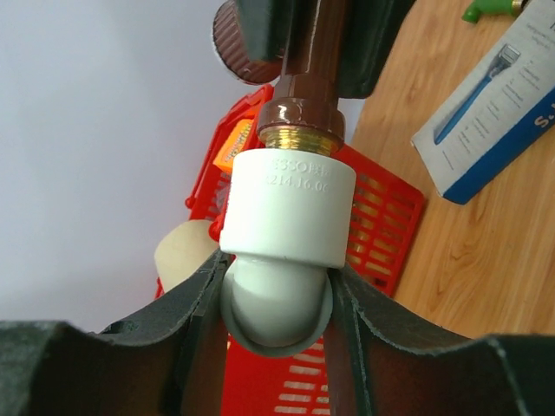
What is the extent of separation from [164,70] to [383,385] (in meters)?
0.667

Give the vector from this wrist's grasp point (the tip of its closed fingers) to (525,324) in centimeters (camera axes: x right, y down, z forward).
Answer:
(20.2, 7.6, 15.0)

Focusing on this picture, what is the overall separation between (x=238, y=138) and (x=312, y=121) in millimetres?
376

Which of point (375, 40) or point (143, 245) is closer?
point (375, 40)

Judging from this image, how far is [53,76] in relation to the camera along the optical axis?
59.0cm

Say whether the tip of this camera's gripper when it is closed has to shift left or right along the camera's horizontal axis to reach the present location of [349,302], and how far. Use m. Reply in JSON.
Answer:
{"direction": "right", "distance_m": 0.018}

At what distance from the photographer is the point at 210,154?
63.8 centimetres

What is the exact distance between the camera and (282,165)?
99 millimetres

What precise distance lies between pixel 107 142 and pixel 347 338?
2.045 feet

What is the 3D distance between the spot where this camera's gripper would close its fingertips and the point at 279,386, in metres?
0.311

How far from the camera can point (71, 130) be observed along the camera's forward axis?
23.76 inches

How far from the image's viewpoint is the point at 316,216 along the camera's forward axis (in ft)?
0.322

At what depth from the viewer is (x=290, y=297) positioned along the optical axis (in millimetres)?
99

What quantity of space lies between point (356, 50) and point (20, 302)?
2.221 feet

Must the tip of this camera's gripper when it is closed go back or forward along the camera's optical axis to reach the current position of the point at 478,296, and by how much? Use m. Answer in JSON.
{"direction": "forward", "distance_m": 0.200}

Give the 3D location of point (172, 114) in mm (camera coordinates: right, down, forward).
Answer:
(-181, -160, 647)

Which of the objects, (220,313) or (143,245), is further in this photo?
(143,245)

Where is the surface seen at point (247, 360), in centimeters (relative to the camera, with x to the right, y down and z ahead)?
(-3.1, 15.8, 38.6)

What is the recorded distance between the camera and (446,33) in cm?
54.2

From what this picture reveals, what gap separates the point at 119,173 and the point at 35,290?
0.231 meters

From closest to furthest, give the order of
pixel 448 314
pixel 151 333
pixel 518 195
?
1. pixel 151 333
2. pixel 518 195
3. pixel 448 314

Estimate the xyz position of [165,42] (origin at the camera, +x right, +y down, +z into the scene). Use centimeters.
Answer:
(-19.0, -28.0, 63.5)

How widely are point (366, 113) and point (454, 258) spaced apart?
380 mm

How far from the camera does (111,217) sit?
2.070 ft

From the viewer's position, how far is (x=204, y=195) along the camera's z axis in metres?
0.631

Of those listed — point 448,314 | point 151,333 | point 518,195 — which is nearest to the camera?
point 151,333
